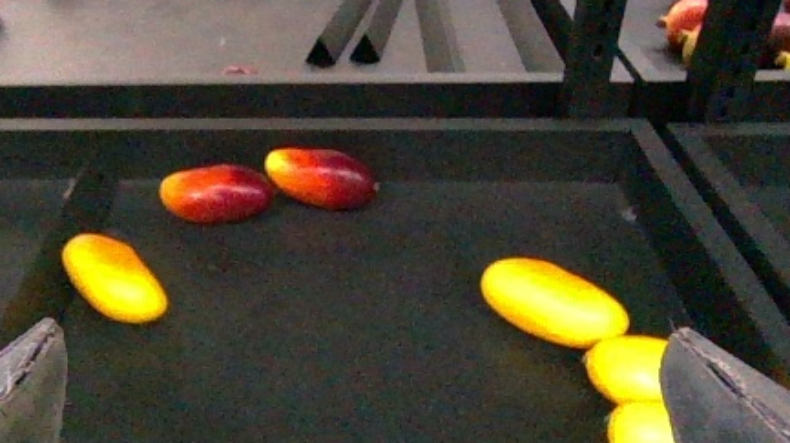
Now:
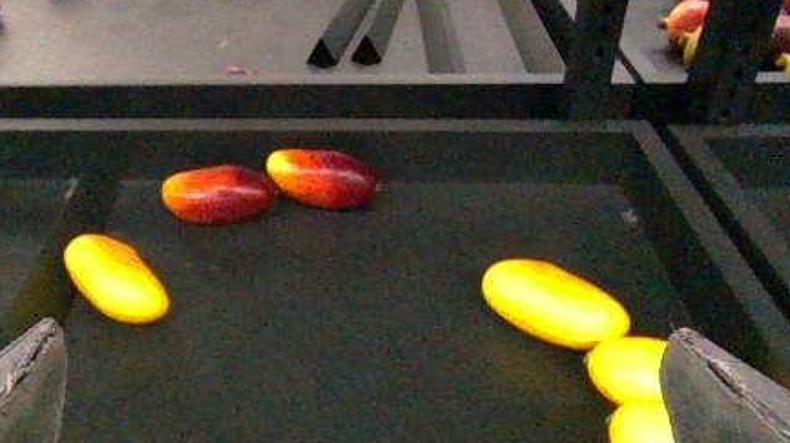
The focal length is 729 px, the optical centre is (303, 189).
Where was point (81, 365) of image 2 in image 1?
[79, 365]
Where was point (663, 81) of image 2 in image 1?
[661, 79]
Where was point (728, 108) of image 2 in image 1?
[727, 106]
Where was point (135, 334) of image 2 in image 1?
[133, 333]
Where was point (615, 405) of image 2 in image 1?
[615, 404]
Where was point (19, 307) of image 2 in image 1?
[16, 306]
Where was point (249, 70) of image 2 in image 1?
[247, 69]
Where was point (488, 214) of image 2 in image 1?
[486, 213]
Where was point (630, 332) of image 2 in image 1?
[629, 331]
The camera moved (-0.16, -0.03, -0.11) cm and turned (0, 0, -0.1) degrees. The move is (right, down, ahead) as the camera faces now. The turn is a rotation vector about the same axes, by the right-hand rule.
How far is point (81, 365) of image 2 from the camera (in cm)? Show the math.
In image 1: (79, 365)
Lens distortion: small
Without the rotation = (79, 365) rotated by (0, 0, 0.1) degrees = (79, 365)
Parallax in x = 79 − 81 = -2 px, too small to triangulate
Estimated depth ≈ 62.6 cm
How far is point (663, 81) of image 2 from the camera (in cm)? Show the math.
In image 1: (661, 79)
Lens distortion: small
Without the rotation = (661, 79) rotated by (0, 0, 0.1) degrees = (661, 80)
Parallax in x = 661 − 663 = -2 px, too small to triangulate
Estimated depth ≈ 87.5 cm
